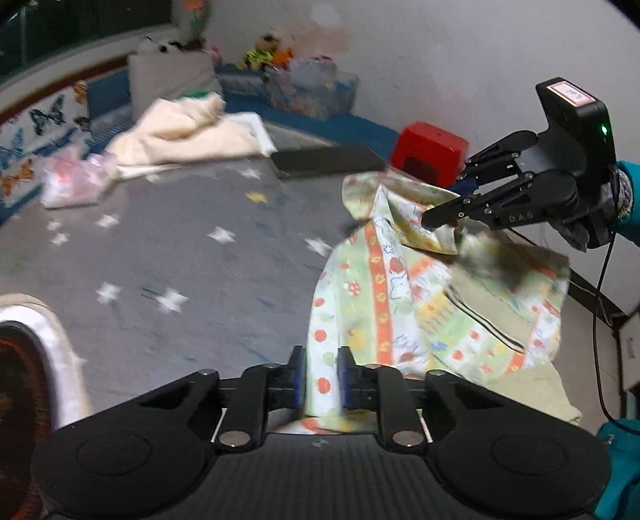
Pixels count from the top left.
Q1. Would you say the spot at (191,179) is behind the spot at (323,25), depth-wise, from the camera's view? (yes/no)
A1. no

Q2. i need the depth for the spot at (553,174)
A2. 181 mm

Q3. Range to the spot at (127,231)?
A3. 272 mm

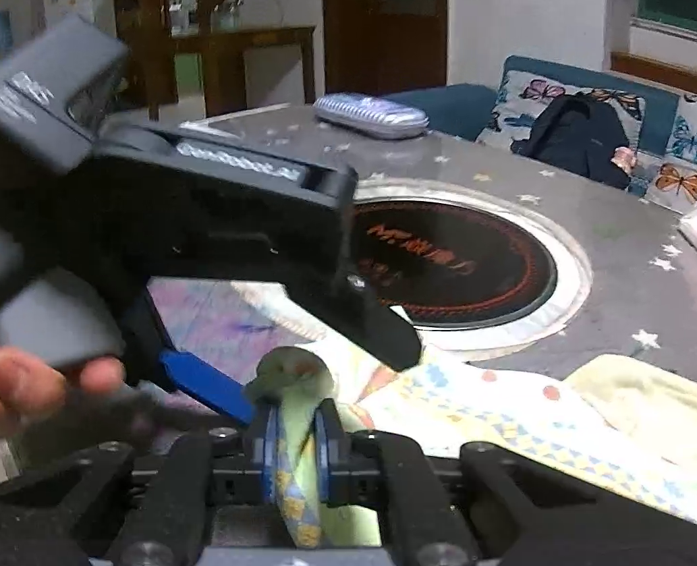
Q4. Would you say the spot at (253,68) is behind the spot at (121,1), depth-wise, from the camera's view? (yes/no)
A4. no

Q5. i need the depth for the spot at (422,1)
A5. 2464 mm

Q6. Range to the spot at (623,240)?
A6. 460 mm

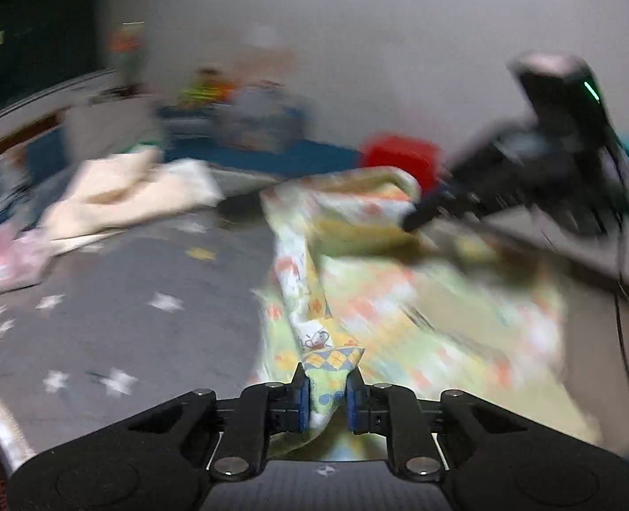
Q7. Would you say the spot at (170,337) is behind the spot at (359,128), depth-wise, from the camera's view? (yes/no)
A7. no

Q8. i need the depth for the spot at (93,248)
A8. 351 mm

Q9. Range to the spot at (151,310)?
A9. 263 mm

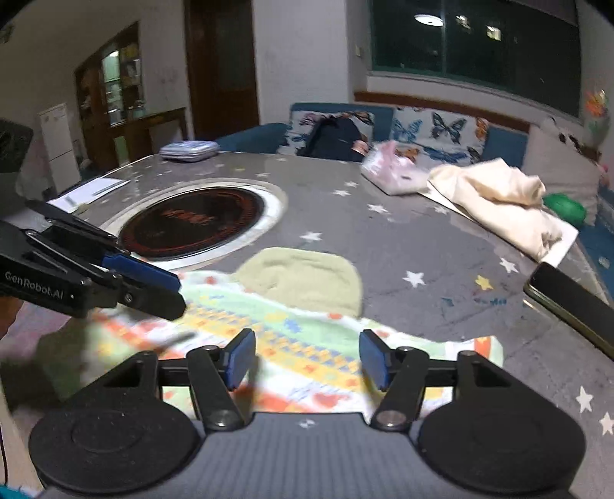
Q10. Would you say the spot at (199,81) is behind the spot at (76,160), depth-wise, from the camera's view? (yes/no)
A10. no

Q11. i need the depth for the spot at (337,27)
A11. 1518 mm

Q12. Range to the spot at (372,117)?
A12. 1655 mm

